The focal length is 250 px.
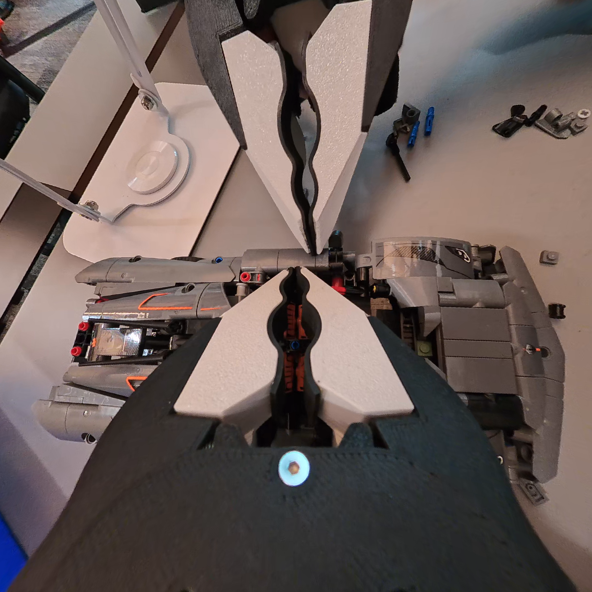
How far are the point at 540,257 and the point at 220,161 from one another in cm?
27.3

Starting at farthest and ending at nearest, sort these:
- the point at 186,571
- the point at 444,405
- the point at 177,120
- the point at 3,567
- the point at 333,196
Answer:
the point at 177,120 > the point at 3,567 > the point at 333,196 > the point at 444,405 > the point at 186,571

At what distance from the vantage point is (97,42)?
1.168 feet

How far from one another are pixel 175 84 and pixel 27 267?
26.9 centimetres

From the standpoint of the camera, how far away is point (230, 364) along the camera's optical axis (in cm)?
7.6

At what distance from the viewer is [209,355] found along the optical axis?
0.259 ft

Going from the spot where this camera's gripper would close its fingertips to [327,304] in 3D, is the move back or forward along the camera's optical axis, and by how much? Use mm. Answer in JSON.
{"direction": "back", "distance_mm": 50}

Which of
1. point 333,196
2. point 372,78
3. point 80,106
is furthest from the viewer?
point 80,106

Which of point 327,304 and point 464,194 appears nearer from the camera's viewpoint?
point 327,304

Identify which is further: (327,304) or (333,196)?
(333,196)

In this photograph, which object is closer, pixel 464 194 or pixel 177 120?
pixel 464 194

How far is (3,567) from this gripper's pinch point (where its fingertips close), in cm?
31.3

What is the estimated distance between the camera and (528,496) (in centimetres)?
13.7

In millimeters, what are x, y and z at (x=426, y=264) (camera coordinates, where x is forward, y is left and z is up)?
(135, -71, 17)

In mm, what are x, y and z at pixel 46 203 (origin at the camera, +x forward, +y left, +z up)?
(299, 301, 112)

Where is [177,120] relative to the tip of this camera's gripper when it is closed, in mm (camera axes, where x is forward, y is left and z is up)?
(123, 131, 178)

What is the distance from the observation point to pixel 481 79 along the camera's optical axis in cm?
20.5

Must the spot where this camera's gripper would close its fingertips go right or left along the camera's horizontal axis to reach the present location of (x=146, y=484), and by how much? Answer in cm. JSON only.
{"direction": "left", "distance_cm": 2.8}

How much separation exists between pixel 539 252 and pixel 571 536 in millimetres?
162

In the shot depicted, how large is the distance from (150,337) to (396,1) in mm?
185

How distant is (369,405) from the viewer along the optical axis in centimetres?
6.5

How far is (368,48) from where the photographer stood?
0.315 ft

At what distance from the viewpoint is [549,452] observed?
4.48 inches

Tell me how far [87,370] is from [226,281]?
0.10m

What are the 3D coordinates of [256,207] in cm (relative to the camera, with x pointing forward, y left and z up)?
(22.8, 3.6, 8.1)

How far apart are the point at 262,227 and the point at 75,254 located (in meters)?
0.21

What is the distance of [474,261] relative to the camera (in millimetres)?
143
